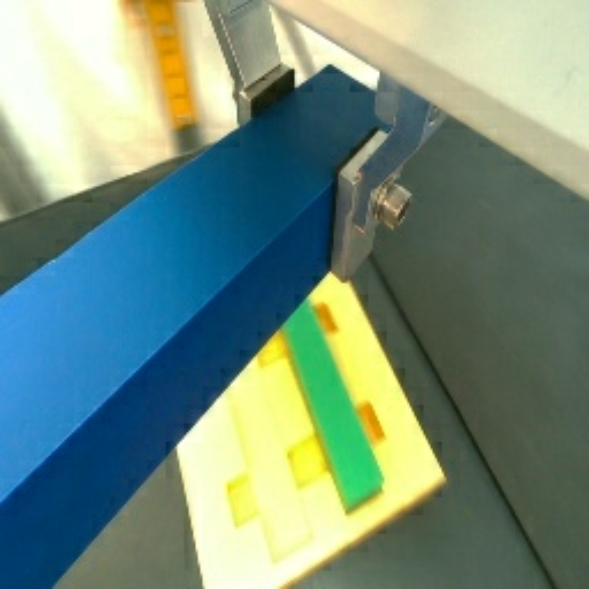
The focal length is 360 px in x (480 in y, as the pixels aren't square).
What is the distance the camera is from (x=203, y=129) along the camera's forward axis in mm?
472

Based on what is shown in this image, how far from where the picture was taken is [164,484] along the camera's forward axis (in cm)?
39.1

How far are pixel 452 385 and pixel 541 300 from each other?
116mm

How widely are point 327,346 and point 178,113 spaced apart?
275 mm

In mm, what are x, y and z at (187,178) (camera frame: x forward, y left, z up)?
(120, 34, 29)

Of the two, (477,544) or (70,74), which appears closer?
(477,544)

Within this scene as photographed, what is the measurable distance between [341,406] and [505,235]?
0.774ft

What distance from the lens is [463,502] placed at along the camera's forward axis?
1.237 feet

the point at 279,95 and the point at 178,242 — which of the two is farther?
the point at 279,95

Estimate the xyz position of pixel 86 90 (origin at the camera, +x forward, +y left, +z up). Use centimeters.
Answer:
(42.0, 23.8, 18.0)

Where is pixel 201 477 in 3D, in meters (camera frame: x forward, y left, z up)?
(0.342, 0.083, -0.132)

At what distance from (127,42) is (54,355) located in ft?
1.343

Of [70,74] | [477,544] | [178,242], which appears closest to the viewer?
[178,242]

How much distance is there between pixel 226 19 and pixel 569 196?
0.385 meters

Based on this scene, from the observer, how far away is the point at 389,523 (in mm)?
369

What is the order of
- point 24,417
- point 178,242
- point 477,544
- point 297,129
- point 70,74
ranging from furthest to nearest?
1. point 70,74
2. point 477,544
3. point 297,129
4. point 178,242
5. point 24,417

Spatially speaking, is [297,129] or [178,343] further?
[297,129]

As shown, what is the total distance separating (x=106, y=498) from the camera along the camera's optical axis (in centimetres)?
9.8

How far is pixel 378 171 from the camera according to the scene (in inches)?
4.71

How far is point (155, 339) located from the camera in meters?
0.090

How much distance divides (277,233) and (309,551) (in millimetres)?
276

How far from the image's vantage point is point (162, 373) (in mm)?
94

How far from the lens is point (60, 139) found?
435 millimetres
